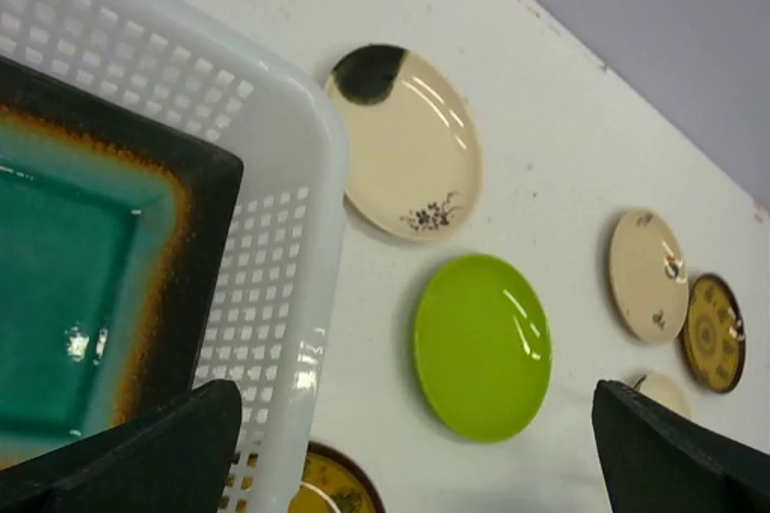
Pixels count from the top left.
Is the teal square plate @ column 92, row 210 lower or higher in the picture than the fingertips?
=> higher
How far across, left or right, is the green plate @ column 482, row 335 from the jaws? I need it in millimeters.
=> right: 42 mm
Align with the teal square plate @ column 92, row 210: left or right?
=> left
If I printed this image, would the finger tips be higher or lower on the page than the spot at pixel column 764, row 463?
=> higher
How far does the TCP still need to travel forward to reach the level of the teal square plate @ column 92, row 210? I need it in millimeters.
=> 142 mm
